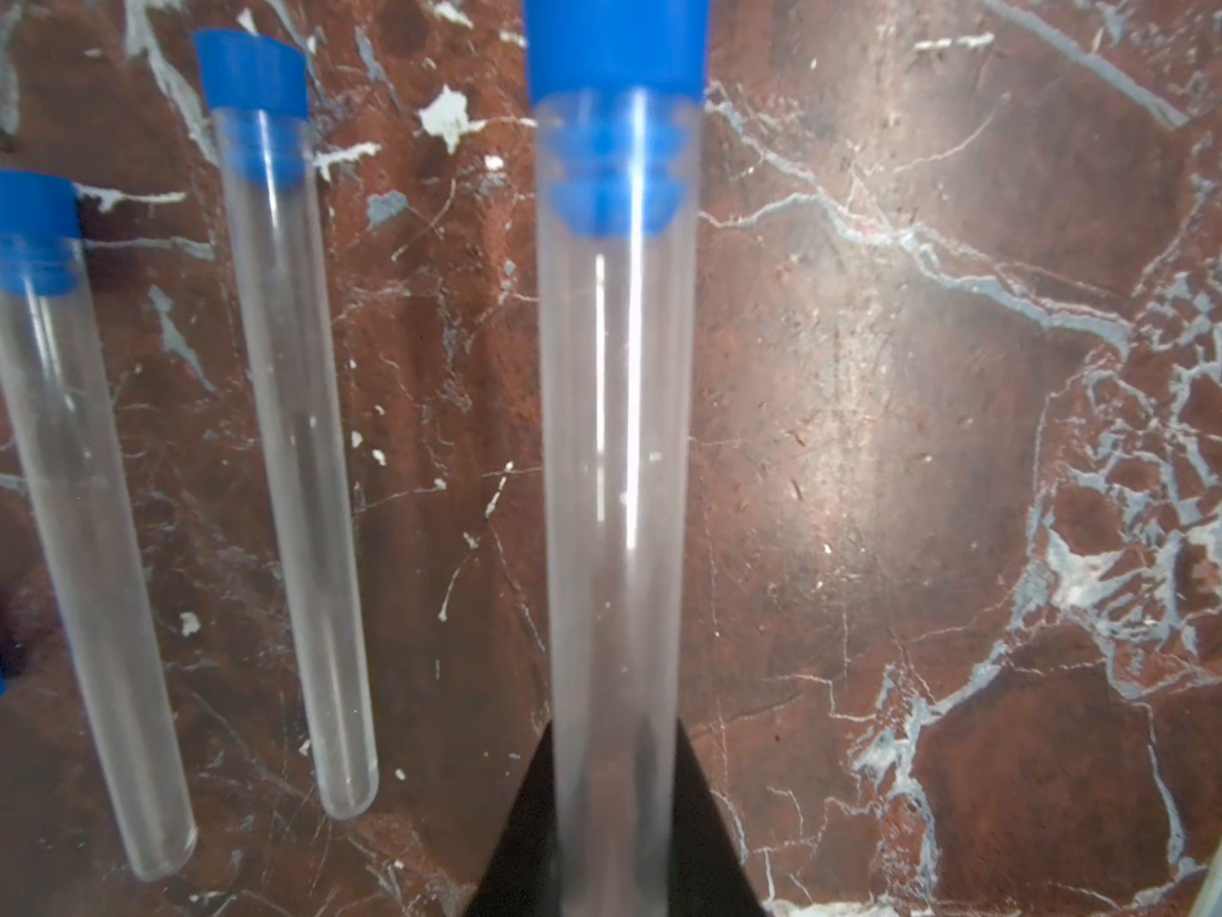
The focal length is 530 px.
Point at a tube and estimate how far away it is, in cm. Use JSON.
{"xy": [17, 211], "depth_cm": 9.5}
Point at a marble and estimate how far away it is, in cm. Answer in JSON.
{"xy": [1033, 420], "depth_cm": 12.1}
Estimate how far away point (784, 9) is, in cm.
9.9
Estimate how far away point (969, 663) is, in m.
0.138
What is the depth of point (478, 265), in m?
0.110
